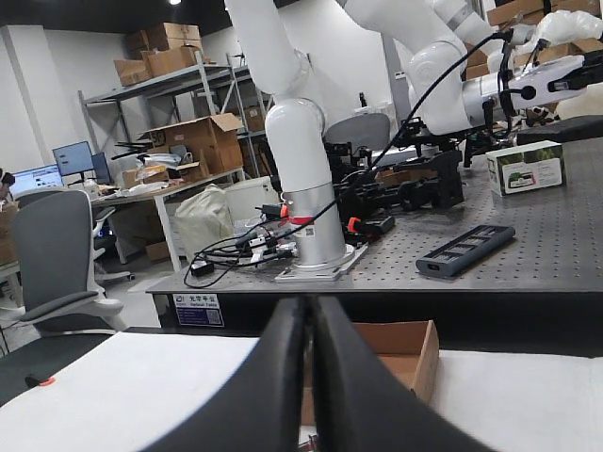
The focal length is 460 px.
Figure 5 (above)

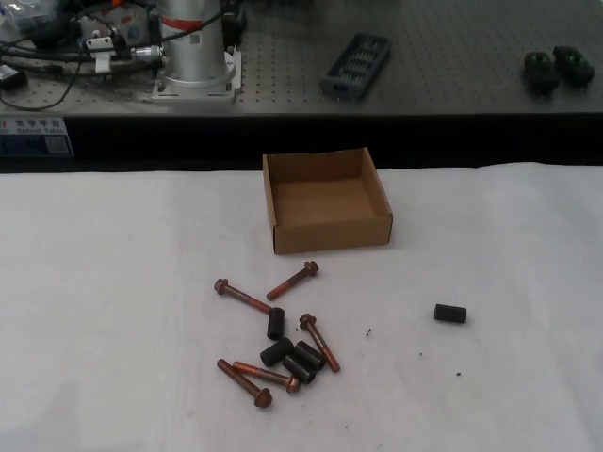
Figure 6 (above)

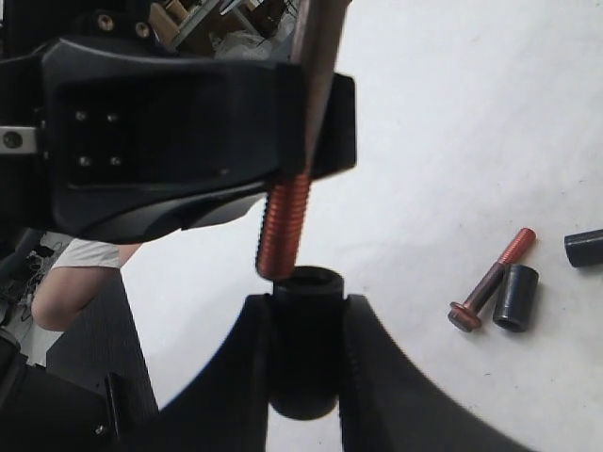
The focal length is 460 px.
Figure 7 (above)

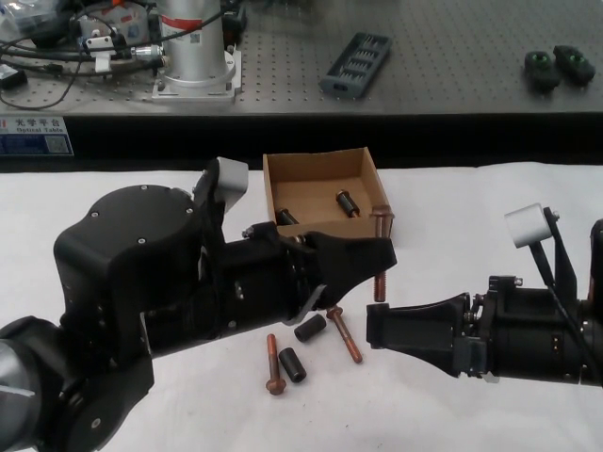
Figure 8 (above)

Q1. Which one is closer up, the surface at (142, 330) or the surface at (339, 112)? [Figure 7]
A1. surface at (339, 112)

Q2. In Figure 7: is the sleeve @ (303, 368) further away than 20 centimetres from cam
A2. no

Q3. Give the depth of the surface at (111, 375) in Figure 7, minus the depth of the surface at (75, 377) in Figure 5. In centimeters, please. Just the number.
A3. -28.9

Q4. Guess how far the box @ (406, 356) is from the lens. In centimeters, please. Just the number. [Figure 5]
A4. 63.6

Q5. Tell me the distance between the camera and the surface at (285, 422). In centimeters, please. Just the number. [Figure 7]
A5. 32.4

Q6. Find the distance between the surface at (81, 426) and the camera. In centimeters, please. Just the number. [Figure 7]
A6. 43.1

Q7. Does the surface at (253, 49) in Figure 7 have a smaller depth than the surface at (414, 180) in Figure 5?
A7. no

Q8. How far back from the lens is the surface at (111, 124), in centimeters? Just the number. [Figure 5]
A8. 568.8

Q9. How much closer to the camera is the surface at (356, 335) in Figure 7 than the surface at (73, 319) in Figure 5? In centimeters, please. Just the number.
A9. 165.7

